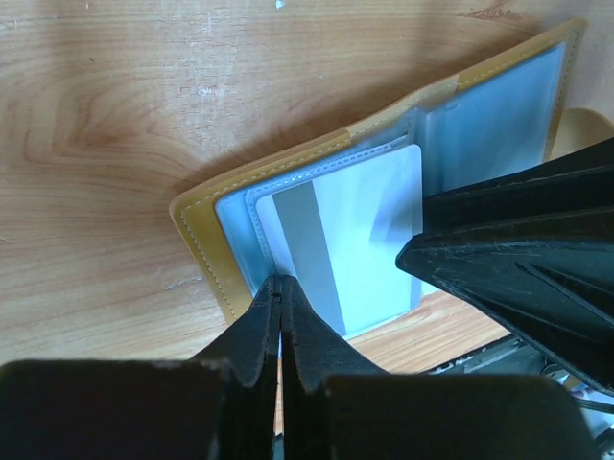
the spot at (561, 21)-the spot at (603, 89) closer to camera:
The spot at (561, 21)
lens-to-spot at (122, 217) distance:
116 millimeters
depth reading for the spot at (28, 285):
113 millimeters
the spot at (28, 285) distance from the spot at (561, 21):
205 millimeters
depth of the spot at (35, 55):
88 millimeters
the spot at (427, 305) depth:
223 millimeters
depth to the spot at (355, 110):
137 millimeters
